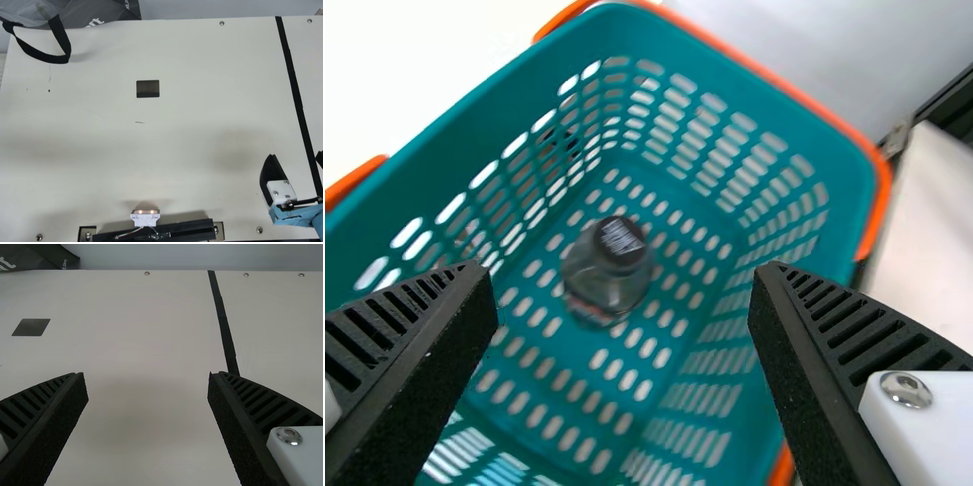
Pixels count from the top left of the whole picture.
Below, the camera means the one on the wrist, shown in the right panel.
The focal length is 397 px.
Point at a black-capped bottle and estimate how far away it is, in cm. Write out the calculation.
Position in the image: (607, 279)
Edge pixels: (572, 246), (643, 295)
Size in the image = √((643 - 572)² + (295 - 246)²) = 86 px
Physical size ≈ 6.4 cm
Distance from the camera = focal length × physical size / size in the image = 397 × 6.4 / 86 = 29.5 cm
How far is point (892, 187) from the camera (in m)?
0.390
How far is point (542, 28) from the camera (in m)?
0.273
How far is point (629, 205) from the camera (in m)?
0.467
